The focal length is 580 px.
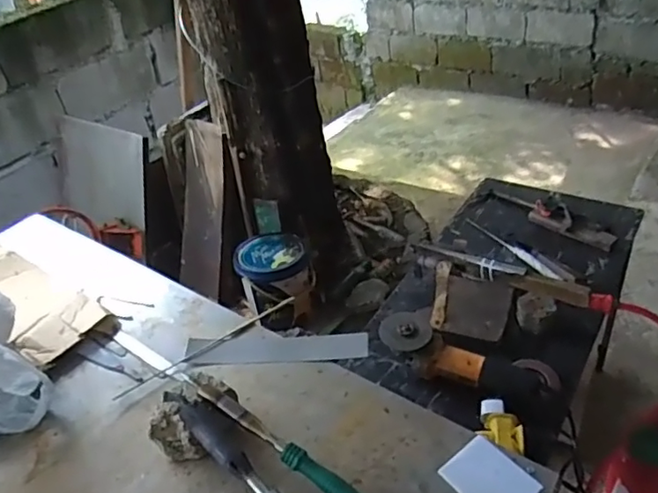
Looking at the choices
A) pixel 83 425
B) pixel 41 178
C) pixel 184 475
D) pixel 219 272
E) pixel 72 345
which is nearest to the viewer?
pixel 184 475

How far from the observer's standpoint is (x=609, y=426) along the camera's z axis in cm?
149.6

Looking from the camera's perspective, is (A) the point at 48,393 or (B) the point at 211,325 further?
(B) the point at 211,325

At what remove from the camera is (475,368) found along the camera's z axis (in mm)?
1000

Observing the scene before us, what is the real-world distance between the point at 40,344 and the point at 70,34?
147.9 centimetres

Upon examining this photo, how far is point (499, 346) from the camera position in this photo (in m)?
1.094

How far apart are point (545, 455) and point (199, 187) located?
4.534 ft

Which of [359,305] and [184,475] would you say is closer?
[184,475]

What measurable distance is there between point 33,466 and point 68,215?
1137 mm

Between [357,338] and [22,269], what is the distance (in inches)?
27.89

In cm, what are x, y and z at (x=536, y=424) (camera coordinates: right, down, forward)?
(33.9, 29.2, 92.9)

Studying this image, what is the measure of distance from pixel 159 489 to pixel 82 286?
49.1 centimetres

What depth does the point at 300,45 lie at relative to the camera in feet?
5.806

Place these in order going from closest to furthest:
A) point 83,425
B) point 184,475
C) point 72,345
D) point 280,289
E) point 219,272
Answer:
point 184,475
point 83,425
point 72,345
point 280,289
point 219,272

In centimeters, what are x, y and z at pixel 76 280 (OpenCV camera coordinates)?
(-48.8, 6.6, 113.8)

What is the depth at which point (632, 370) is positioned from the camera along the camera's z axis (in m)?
1.779

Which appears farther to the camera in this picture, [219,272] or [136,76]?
[136,76]

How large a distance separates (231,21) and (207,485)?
1.301 metres

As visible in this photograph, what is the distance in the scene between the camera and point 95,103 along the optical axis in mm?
2186

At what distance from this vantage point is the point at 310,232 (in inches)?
77.65

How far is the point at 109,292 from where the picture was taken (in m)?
1.108

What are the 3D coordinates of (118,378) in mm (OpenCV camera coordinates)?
(-335, 212, 937)

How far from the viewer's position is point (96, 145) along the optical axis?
196.1cm
